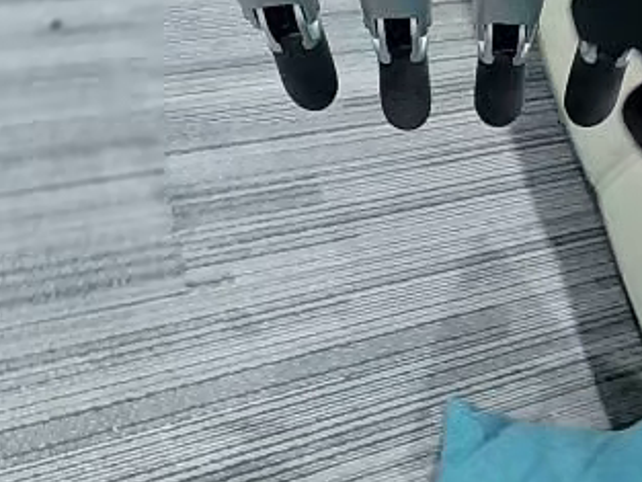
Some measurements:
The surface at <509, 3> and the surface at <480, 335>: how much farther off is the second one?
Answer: ~42.6 cm
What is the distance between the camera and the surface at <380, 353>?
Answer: ~57.4 cm
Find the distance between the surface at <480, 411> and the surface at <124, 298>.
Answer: ~32.6 cm
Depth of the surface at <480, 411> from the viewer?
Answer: ~55.4 cm
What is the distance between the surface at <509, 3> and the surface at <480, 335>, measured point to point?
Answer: ~46.2 cm
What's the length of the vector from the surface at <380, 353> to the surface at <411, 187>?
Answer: ~16.8 cm
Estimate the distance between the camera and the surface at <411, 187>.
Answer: ~62.9 cm
